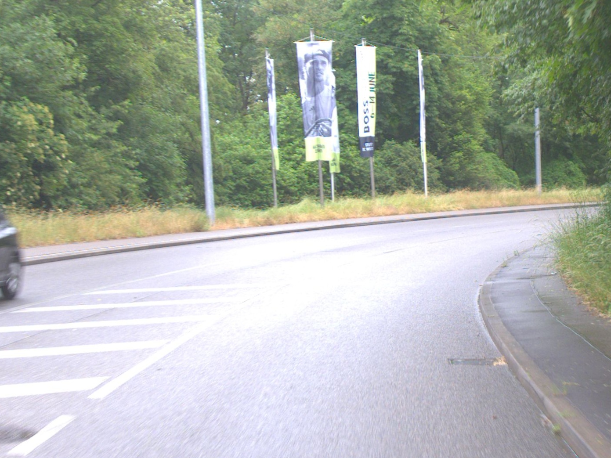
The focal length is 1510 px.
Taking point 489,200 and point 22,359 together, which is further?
point 489,200

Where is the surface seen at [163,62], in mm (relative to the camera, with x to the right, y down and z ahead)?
(-5398, -6260, 57003)

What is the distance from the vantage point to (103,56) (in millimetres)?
52910

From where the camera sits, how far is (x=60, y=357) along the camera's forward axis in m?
13.7

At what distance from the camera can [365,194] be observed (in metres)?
74.4

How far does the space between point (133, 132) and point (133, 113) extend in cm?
116

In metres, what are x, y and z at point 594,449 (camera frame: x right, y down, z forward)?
(1.65, 1.25, 8.60)

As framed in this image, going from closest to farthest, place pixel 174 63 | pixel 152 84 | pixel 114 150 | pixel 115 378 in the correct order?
pixel 115 378, pixel 114 150, pixel 152 84, pixel 174 63

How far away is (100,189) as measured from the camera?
47681 millimetres

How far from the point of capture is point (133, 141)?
51451mm

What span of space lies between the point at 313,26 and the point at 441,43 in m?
7.43

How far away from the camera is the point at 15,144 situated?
139ft

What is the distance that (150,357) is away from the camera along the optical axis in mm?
13791

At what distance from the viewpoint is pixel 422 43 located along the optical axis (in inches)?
3047

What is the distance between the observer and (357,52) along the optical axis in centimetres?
7868

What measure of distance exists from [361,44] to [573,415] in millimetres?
68759

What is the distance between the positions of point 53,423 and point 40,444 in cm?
92

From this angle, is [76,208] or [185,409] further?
[76,208]

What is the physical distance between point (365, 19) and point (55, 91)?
36360 millimetres

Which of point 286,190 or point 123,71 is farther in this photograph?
point 286,190

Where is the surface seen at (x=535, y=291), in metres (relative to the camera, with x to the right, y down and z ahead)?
(3.26, 0.88, 21.29)

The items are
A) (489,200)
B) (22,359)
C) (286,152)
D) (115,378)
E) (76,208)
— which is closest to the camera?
(115,378)

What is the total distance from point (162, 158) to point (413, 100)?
24999 mm
